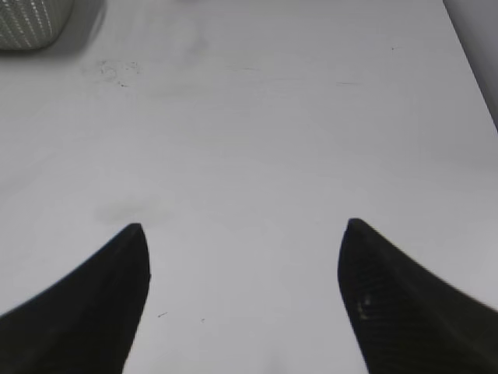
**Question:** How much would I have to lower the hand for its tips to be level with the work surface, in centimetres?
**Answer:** Approximately 19.7 centimeters

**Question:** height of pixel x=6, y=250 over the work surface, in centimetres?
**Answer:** Approximately 0.0 centimeters

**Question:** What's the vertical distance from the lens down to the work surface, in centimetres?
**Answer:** Approximately 31.3 centimeters

